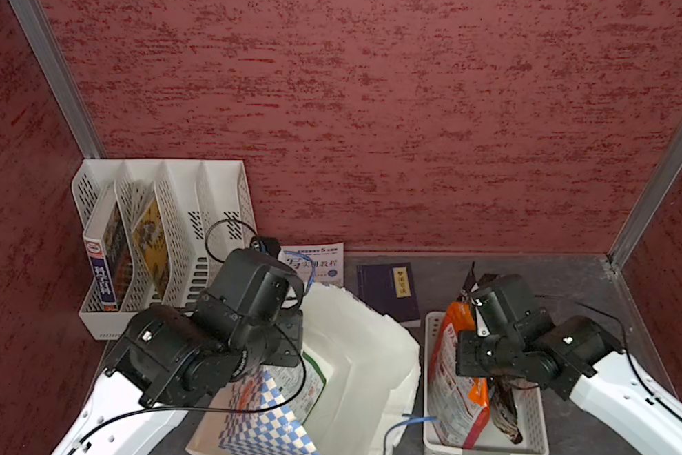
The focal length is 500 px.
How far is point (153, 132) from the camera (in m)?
1.015
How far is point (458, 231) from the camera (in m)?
1.222
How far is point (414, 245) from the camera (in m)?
1.259
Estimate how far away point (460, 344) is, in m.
0.695
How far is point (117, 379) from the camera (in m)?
0.405
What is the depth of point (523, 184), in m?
1.112
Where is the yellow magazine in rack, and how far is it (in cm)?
(149, 231), 100.0 cm
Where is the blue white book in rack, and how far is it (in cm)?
(104, 280), 98.9 cm
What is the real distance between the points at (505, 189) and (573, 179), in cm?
14.9
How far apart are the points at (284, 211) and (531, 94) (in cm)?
58.1
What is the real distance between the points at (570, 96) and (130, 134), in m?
0.871
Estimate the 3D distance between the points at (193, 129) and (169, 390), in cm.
76.9
